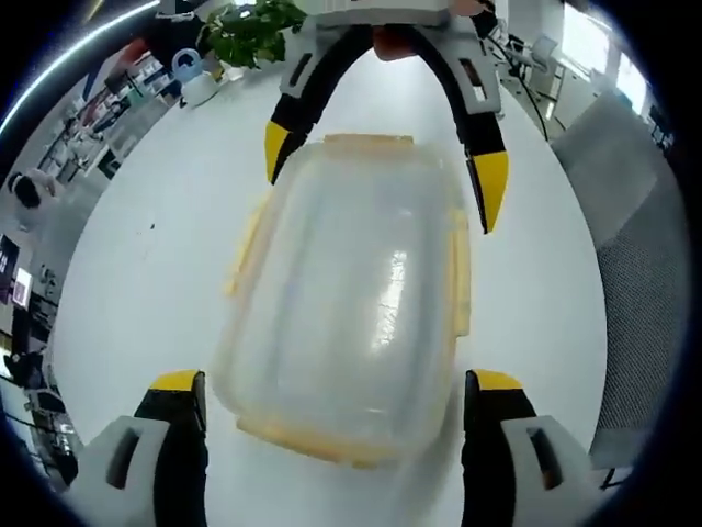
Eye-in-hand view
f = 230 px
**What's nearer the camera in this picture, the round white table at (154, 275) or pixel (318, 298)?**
Pixel (318, 298).

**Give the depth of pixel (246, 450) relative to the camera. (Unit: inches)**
5.2 inches.

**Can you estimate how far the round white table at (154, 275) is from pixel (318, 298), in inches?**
9.0 inches.

